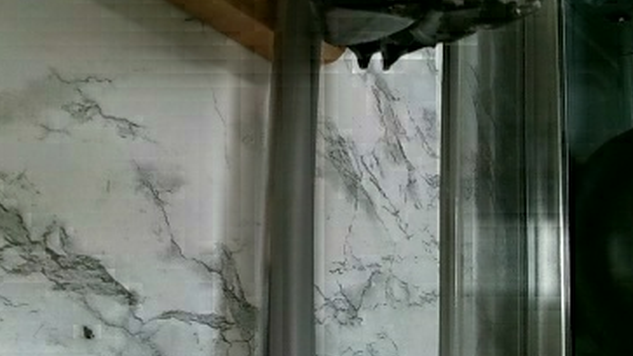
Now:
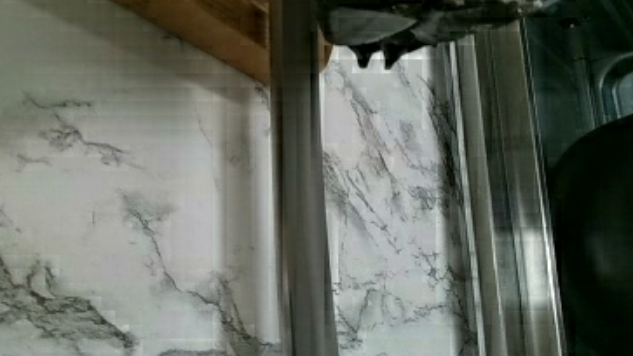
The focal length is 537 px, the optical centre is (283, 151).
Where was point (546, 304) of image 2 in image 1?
[555, 302]
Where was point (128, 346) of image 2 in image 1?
[132, 303]
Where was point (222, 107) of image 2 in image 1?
[236, 88]
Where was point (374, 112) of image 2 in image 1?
[396, 99]
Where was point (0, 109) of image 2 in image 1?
[28, 82]
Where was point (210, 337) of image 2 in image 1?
[210, 302]
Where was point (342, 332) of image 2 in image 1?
[342, 309]
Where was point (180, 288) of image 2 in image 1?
[185, 255]
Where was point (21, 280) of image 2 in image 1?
[38, 237]
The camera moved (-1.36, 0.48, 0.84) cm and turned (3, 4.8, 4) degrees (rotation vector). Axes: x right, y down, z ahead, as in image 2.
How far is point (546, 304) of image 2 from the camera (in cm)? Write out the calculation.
Match in image 1: (555, 302)
Lens distortion: small
Corrected for the turn = (555, 302) rotated by (-3, -4.8, -4) degrees = (515, 309)
Shift in x = 515 − 546 = -31 px
Pixels from centre = 515 − 283 = 232 px
Depth = (focal length × move right − pixels from centre × move ahead) / shift = (537 × (-1.36) − 232 × 0.84) / (-31) = (-730.32 − 194.88) / (-31) = -925.2 / (-31) = 29.8 cm
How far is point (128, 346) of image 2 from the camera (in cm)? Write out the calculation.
Match in image 1: (132, 303)
Lens distortion: small
Corrected for the turn = (132, 303) rotated by (-3, -4.8, -4) degrees = (92, 351)
Shift in x = 92 − 128 = -36 px
Pixels from centre = 92 − 283 = -191 px
Depth = (focal length × move right − pixels from centre × move ahead) / shift = (537 × (-1.36) − (-191) × 0.84) / (-36) = (-730.32 − (-160.44)) / (-36) = -569.88 / (-36) = 15.8 cm
